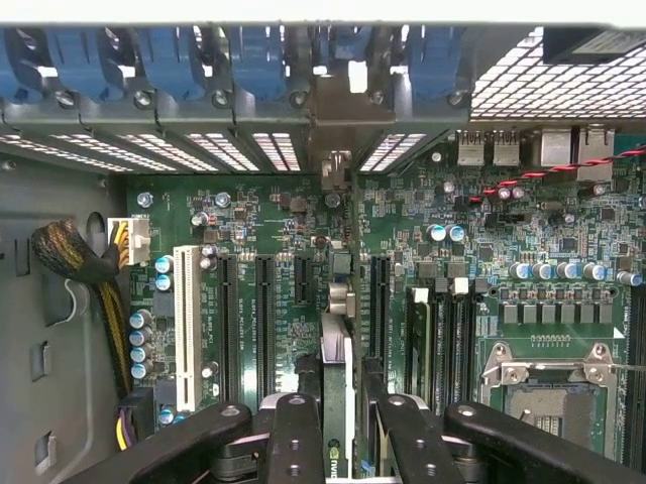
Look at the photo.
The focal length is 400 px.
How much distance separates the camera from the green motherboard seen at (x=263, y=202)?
21.4 cm
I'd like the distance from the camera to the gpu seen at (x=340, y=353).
13.6 cm
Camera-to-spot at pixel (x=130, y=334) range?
21.0 cm
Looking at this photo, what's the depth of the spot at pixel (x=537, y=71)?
11.7 cm
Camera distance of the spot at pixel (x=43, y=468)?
16.1 cm
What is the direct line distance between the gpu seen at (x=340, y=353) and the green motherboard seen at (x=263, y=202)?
10.6 cm
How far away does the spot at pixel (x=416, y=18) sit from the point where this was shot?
6.3 cm
